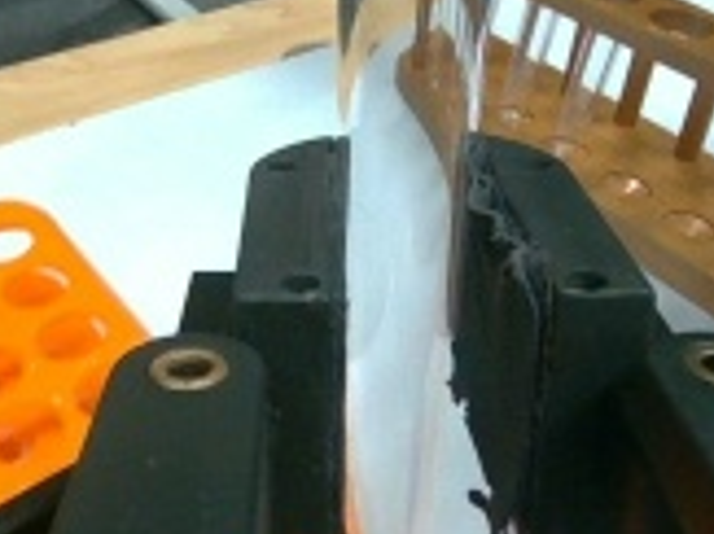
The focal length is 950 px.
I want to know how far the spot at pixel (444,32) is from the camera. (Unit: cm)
Close to 7.5 cm.
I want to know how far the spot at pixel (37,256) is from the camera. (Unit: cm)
Close to 26.4 cm.
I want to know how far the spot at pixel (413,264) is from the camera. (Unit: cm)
Close to 8.6 cm.
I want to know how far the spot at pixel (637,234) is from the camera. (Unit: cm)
Close to 35.4 cm.
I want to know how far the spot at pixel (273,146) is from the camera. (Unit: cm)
Close to 40.3 cm.
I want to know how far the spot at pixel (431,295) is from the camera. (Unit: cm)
Close to 8.8 cm.
